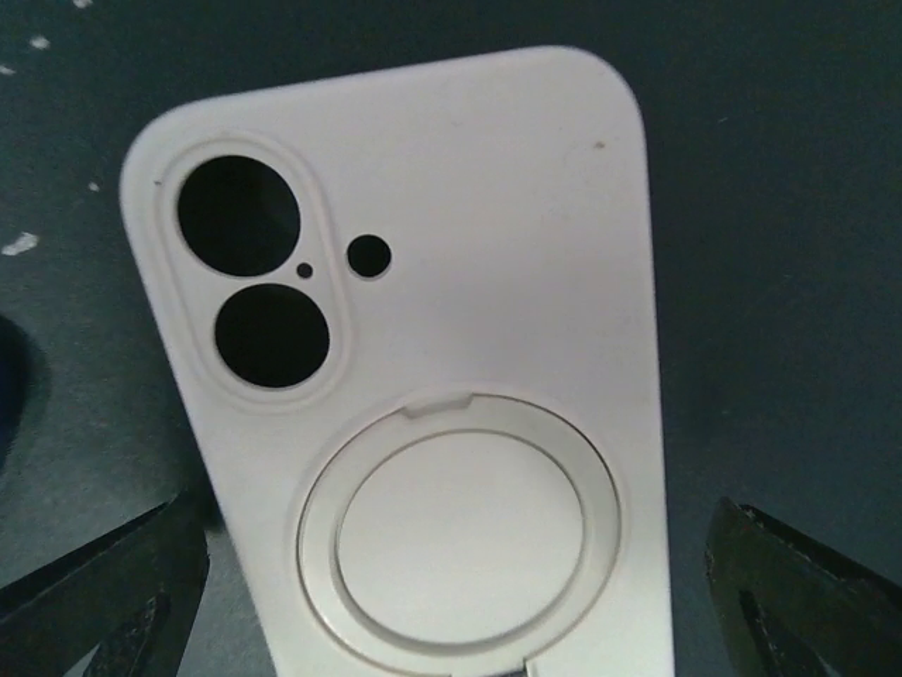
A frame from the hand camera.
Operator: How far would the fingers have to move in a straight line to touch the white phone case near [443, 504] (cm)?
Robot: 0.6 centimeters
